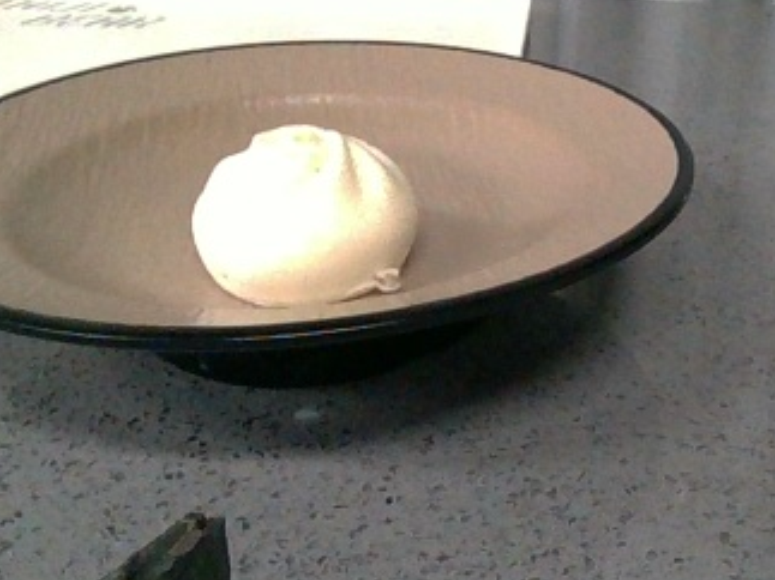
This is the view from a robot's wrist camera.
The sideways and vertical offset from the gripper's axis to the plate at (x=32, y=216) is 14.3 centimeters left and 3.4 centimeters down.
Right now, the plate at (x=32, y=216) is 22.2 centimeters from the gripper tips.
